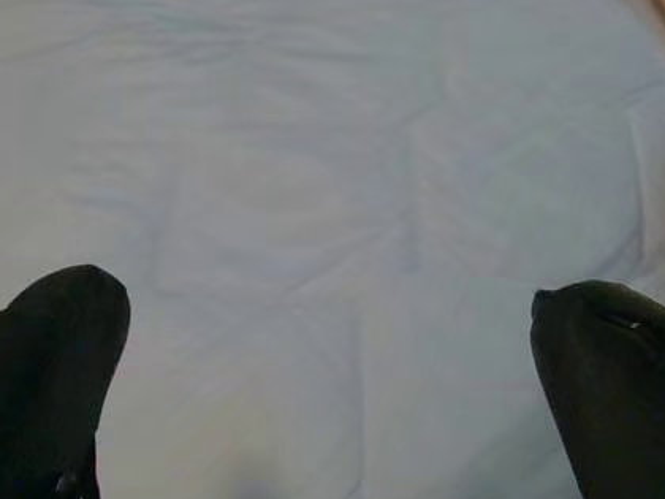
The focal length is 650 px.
Operator: Figure out whether the spot at pixel (x=171, y=319) or the spot at pixel (x=315, y=13) is nearer the camera.
A. the spot at pixel (x=315, y=13) B. the spot at pixel (x=171, y=319)
Robot: B.
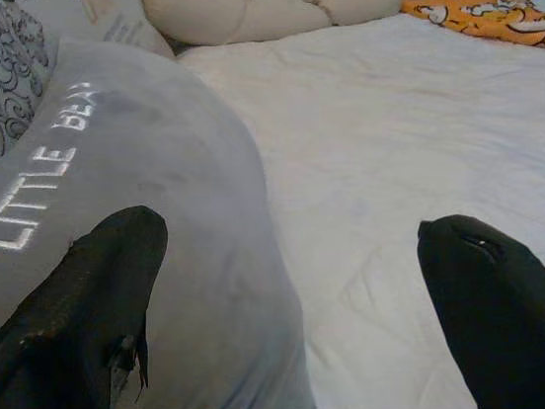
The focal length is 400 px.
Operator: Figure out whether the spot at pixel (x=163, y=206) or the spot at pixel (x=507, y=5) is nearer the camera.
A. the spot at pixel (x=507, y=5) B. the spot at pixel (x=163, y=206)
Robot: B.
